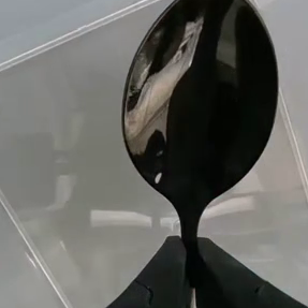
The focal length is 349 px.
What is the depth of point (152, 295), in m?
0.068
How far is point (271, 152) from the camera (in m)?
0.144
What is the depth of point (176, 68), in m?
0.088
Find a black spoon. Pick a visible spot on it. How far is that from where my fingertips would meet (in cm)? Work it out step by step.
Where the fingertips would meet: pixel (190, 252), depth ≈ 11.0 cm
Black spoon: pixel (200, 97), depth ≈ 9.0 cm
Ahead = object depth − fingertip depth = 9.0 − 11.0 = -2.0 cm
Right of the fingertips ≈ 0.1 cm
Down from the fingertips ≈ -4.3 cm
Straight-line distance = √(ahead² + right² + down²) = √((-2.0)² + 0.1² + (-4.3)²) = 4.7 cm
